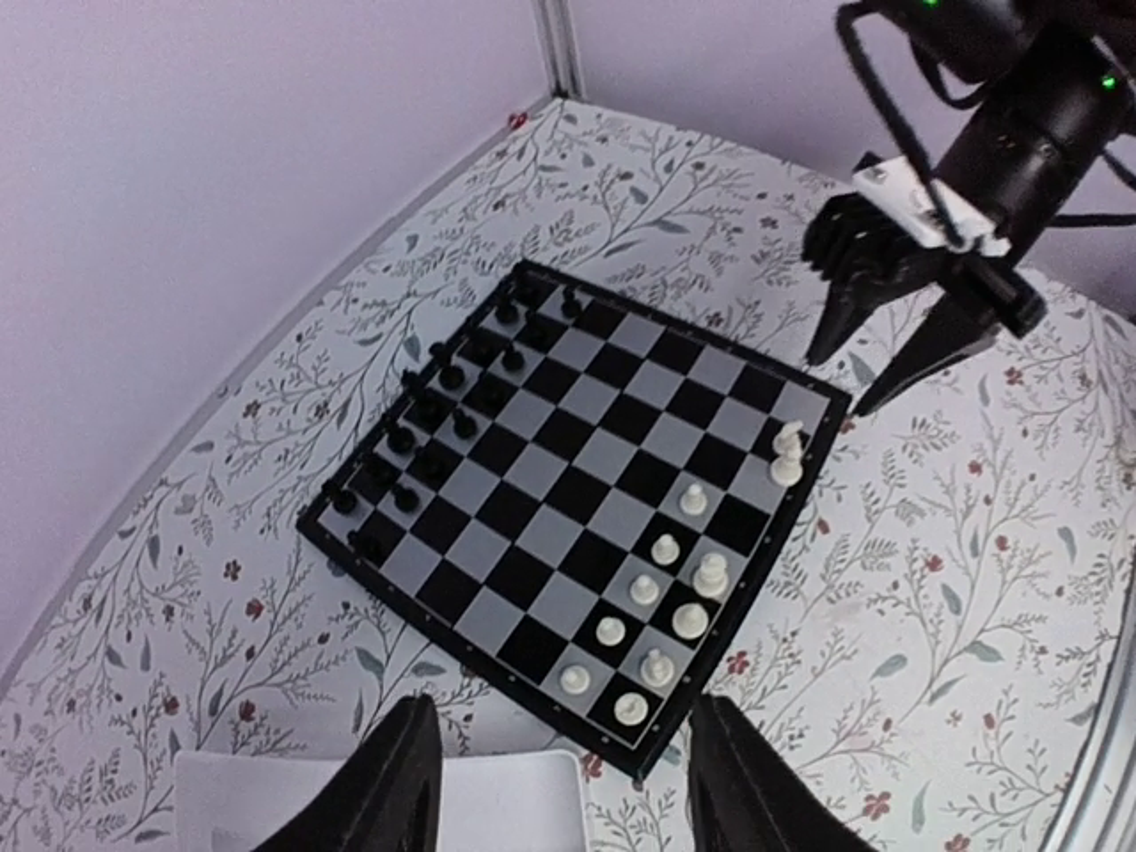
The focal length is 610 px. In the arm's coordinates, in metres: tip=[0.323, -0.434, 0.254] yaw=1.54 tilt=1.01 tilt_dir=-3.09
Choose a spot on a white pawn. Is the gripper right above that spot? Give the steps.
White pawn: at (693, 504)
Going straight down, the gripper lands at: (623, 744)
Offset right in the picture ≈ 0.046 m
Offset up in the picture ≈ 0.135 m
Picture right, in the arm's axes = (cos(yaw), sin(yaw)) = (cos(1.54), sin(1.54)) = (0.031, 1.000)
Picture up, in the arm's axes = (-sin(yaw), cos(yaw)) = (-1.000, 0.031)
Move = offset right · picture right + offset up · picture up = 0.046 · (0.031, 1.000) + 0.135 · (-1.000, 0.031) = (-0.134, 0.050) m
Goal = tip + move = (0.323, -0.434) + (-0.134, 0.050) = (0.189, -0.384) m
Distance to move = √((-0.134)² + 0.050²) = 0.143 m
Lined up (within 0.02 m)? 0.143 ≥ 0.02, so no
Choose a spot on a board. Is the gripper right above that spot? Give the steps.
Board: at (506, 536)
Going straight down, the gripper lands at: (623, 744)
Offset right in the picture ≈ -0.068 m
Offset up in the picture ≈ 0.126 m
Picture right, in the arm's axes = (cos(yaw), sin(yaw)) = (cos(1.54), sin(1.54)) = (0.031, 1.000)
Picture up, in the arm's axes = (-sin(yaw), cos(yaw)) = (-1.000, 0.031)
Move = offset right · picture right + offset up · picture up = -0.068 · (0.031, 1.000) + 0.126 · (-1.000, 0.031) = (-0.128, -0.064) m
Goal = tip + move = (0.323, -0.434) + (-0.128, -0.064) = (0.195, -0.498) m
Distance to move = √((-0.128)² + (-0.064)²) = 0.143 m
Lined up (within 0.02 m)? 0.143 ≥ 0.02, so no
